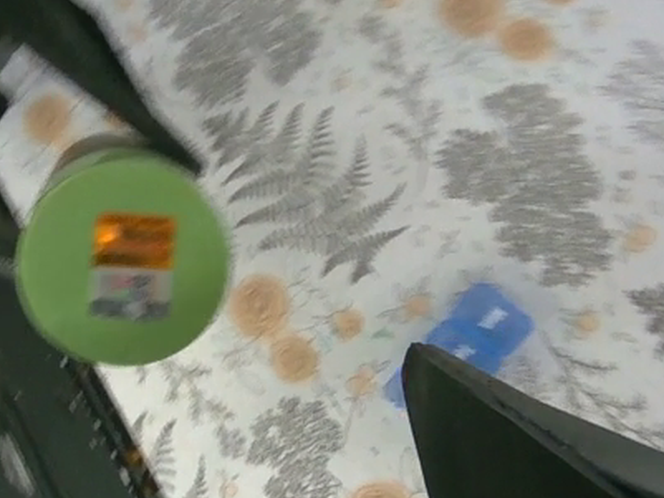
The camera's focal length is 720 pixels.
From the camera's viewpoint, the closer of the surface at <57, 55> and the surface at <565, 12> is the surface at <57, 55>.
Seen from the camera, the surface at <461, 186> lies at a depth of 468 millimetres.
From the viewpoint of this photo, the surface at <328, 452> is 437 millimetres away.
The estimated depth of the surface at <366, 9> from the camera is 503 millimetres.
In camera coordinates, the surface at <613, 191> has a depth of 458 millimetres.
